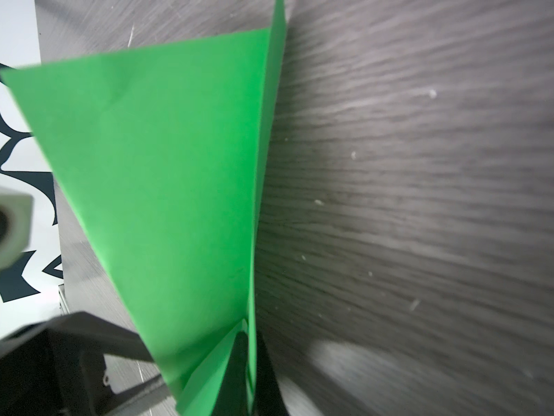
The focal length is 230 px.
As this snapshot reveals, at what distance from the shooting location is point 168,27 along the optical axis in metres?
0.120

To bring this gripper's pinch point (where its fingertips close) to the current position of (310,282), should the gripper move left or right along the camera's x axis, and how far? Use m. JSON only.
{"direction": "right", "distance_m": 0.022}

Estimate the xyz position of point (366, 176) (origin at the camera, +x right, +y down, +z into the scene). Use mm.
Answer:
(25, -8, 68)

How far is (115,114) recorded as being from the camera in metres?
0.058

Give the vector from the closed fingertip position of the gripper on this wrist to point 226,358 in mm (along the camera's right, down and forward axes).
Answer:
(-11, 9, 4)

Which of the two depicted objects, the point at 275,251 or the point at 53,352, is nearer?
the point at 275,251

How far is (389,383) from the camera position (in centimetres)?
7.0

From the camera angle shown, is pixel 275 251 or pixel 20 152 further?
pixel 20 152

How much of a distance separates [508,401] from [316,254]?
51mm

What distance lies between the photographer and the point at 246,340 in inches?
3.32

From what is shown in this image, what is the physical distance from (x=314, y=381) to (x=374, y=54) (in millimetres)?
100

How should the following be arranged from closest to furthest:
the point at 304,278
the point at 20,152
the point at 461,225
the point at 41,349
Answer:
the point at 461,225 < the point at 304,278 < the point at 41,349 < the point at 20,152

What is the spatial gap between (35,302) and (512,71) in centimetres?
78.6

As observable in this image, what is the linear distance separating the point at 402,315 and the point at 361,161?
4.1 cm

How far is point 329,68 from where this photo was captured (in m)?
0.071

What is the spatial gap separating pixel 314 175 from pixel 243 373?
0.061 m

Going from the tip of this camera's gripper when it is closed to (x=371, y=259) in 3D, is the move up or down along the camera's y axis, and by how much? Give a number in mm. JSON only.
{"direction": "up", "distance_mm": 37}

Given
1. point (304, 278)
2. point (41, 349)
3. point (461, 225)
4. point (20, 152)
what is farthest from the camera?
point (20, 152)

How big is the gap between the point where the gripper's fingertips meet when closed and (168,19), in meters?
0.156

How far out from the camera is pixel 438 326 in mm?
62

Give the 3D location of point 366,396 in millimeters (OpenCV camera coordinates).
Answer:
(27, 54, 74)

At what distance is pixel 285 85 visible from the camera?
0.258 feet

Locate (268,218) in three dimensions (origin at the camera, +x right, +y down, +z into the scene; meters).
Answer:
(-0.004, 0.004, 0.091)

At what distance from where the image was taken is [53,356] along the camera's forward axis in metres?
0.113

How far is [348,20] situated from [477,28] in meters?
0.029

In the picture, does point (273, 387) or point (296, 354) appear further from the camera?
point (296, 354)

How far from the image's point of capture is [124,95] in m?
0.057
